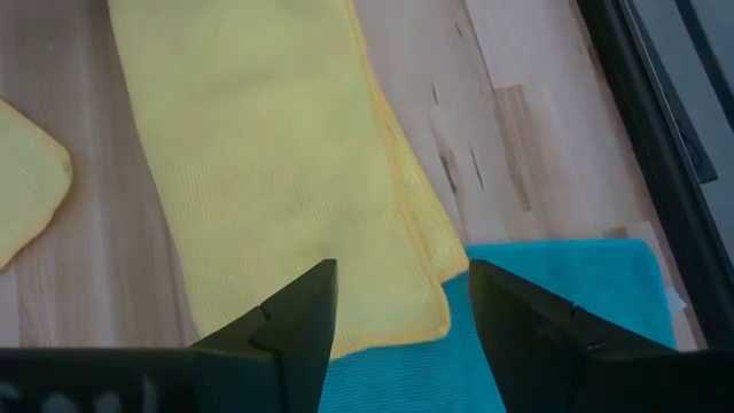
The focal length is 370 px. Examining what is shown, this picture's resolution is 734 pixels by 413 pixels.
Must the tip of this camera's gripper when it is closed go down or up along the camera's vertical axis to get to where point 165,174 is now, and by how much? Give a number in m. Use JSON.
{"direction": "up", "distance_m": 0.039}

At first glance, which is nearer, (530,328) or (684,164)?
(530,328)

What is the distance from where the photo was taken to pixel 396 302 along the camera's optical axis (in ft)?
0.70

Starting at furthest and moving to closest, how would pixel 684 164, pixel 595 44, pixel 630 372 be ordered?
pixel 595 44
pixel 684 164
pixel 630 372

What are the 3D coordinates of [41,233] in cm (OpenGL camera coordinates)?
(-18.1, -1.3, -20.4)

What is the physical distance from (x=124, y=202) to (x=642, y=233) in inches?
13.32

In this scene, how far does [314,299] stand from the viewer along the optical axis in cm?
7.8

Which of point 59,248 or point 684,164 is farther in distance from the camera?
point 684,164

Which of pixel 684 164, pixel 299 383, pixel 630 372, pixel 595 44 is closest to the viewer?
pixel 630 372

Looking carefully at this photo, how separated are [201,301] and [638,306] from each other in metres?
0.27

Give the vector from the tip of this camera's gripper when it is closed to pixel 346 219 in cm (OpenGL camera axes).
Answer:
(-2.3, 1.2, -11.2)

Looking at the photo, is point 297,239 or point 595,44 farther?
point 595,44

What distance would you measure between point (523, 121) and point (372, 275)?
15.7 cm

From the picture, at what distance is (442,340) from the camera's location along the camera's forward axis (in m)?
0.22

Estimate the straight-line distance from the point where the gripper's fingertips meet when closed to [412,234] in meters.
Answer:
0.12

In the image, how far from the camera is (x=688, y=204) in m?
0.25

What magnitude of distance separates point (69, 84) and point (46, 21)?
0.05 meters

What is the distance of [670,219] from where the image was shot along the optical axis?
0.26m

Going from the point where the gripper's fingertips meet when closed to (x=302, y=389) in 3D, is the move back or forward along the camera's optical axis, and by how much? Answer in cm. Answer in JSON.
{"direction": "back", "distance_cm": 3.9}

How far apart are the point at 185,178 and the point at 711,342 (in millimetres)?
355

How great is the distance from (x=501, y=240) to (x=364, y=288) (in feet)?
0.32

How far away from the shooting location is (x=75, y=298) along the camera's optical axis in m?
0.20

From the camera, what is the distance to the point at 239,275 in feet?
0.69

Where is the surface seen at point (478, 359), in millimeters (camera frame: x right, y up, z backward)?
(66, -90, -223)

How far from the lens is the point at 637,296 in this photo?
245 mm

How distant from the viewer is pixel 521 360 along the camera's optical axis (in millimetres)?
76

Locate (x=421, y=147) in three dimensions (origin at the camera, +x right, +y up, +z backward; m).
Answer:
(0.035, 0.041, -0.249)
